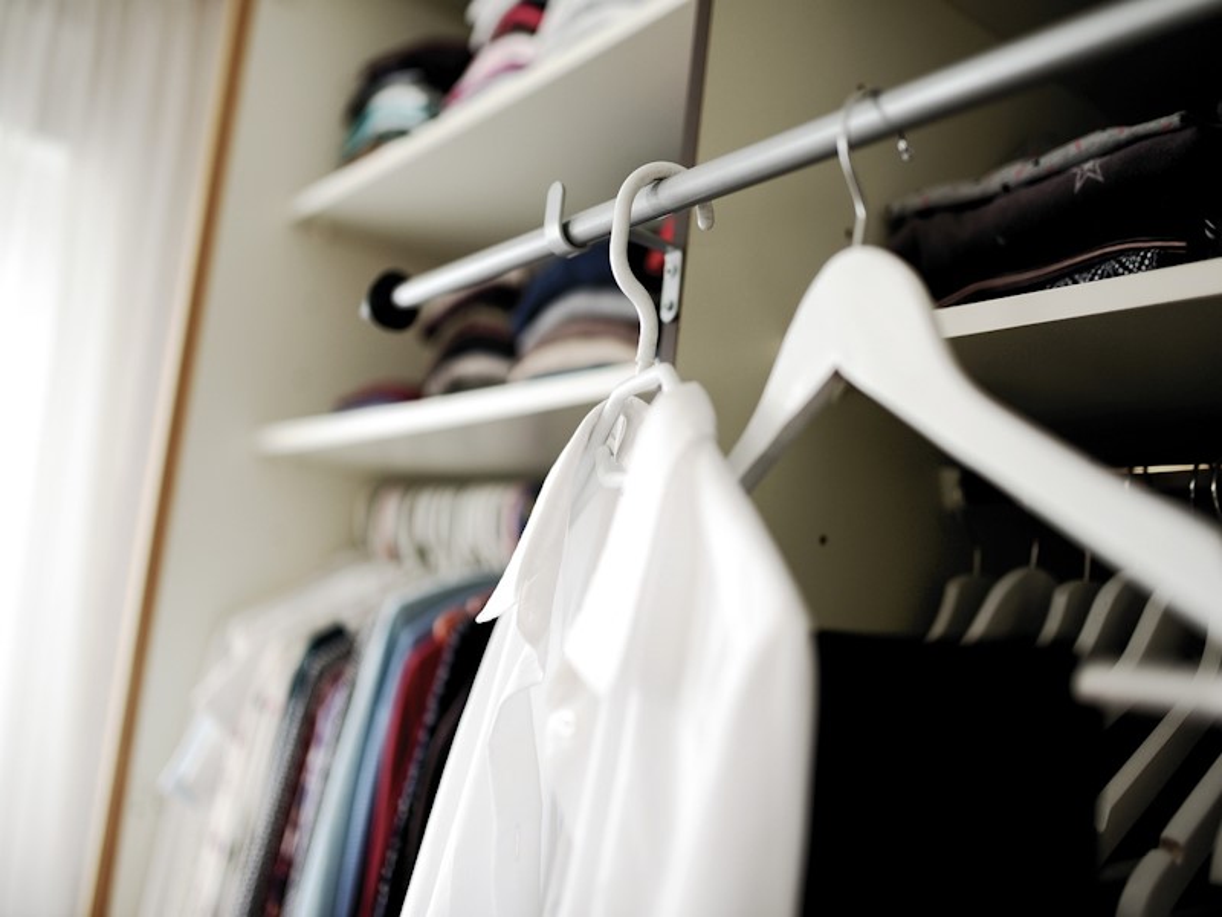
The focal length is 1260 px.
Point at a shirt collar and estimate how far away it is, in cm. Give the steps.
Pixel: (636, 532)
Edge pixels: (587, 682), (691, 382)
Apparent size = √((691 − 587)² + (682 − 382)²) = 318 px
Real size ≈ 11.0 cm
Distance = focal length × real size / apparent size = 1260 × 11.0 / 318 = 43.6 cm
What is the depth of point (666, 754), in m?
0.424
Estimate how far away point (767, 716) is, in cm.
38.2
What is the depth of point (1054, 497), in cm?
38.6
